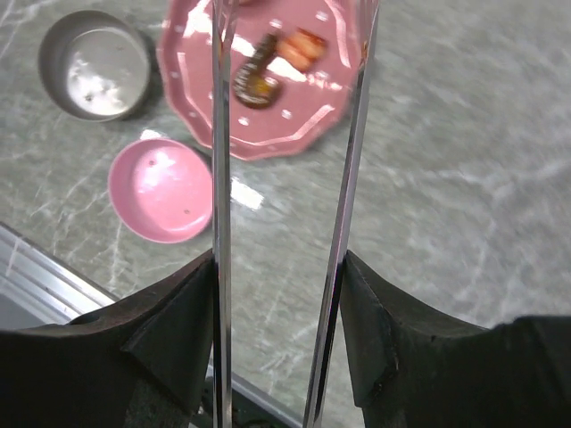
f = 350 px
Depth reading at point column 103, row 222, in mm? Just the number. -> 421
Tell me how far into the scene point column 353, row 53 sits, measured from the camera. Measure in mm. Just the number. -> 309
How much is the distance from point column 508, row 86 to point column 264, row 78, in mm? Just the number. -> 219
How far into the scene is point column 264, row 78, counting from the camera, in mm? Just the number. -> 336
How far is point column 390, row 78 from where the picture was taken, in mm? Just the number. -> 323
